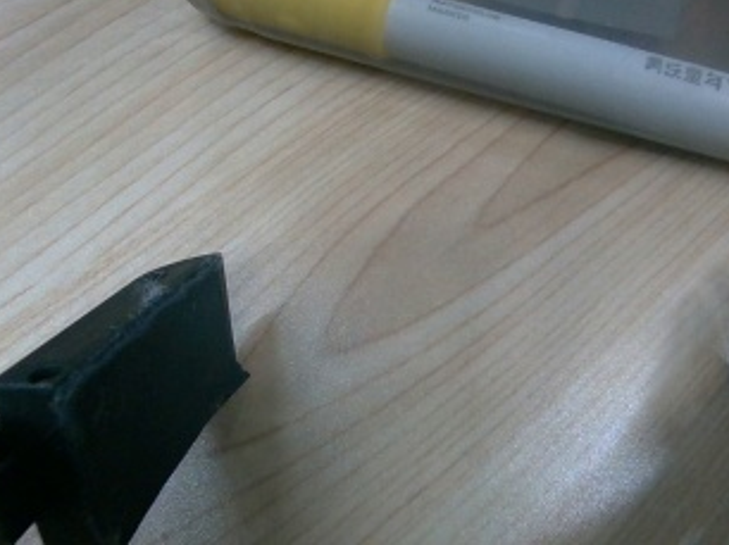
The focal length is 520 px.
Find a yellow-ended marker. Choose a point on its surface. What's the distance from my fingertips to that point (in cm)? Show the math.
Where the fingertips would meet: at (480, 294), depth ≈ 11.4 cm
Yellow-ended marker: at (658, 98), depth ≈ 10.6 cm
Ahead = object depth - fingertip depth = 10.6 - 11.4 = -0.8 cm
Right of the fingertips ≈ 3.6 cm
Down from the fingertips ≈ -4.1 cm
Distance = √(ahead² + right² + down²) = √((-0.8)² + 3.6² + (-4.1)²) = 5.5 cm
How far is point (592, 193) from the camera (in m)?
0.116
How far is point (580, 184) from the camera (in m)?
0.117
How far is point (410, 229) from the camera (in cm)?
11.1
